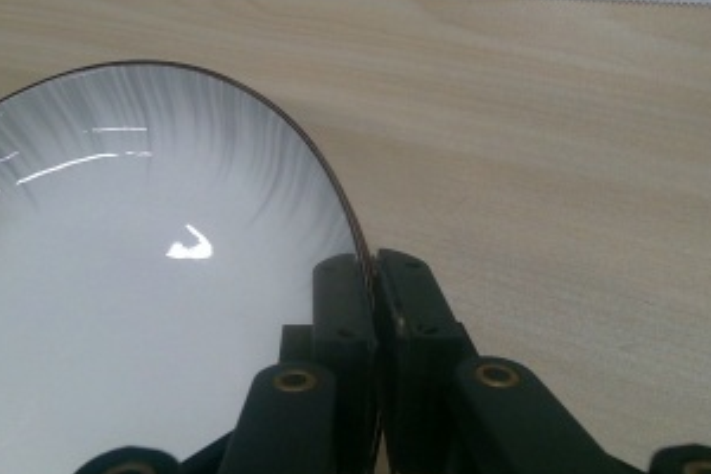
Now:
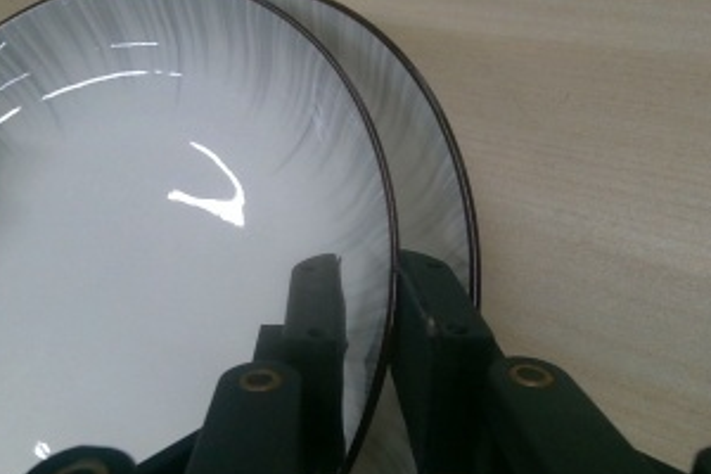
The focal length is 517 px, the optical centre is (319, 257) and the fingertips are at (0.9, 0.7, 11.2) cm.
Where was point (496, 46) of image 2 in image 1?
[406, 151]
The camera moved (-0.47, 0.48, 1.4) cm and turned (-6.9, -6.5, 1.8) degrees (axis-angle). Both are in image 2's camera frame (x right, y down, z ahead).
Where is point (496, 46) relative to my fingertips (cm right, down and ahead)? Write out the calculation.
In image 1: (406, 151)
Lens distortion: small, but the shift is too small to rely on once the turn is undone
Depth by eye: about 15.4 cm
Right of the camera = (x - centre x) * depth / focal length = (496 - 319) * 15.4 / 517 = 5.3 cm
Down from the camera = (y - centre y) * depth / focal length = (46 - 257) * 15.4 / 517 = -6.3 cm
From the fingertips = (right, down, depth) - fingertips = (5.3, -6.3, 15.4) - (0.9, 0.7, 11.2) = (4.4, -7.0, 4.2) cm
Is that point where the fingertips would close? no
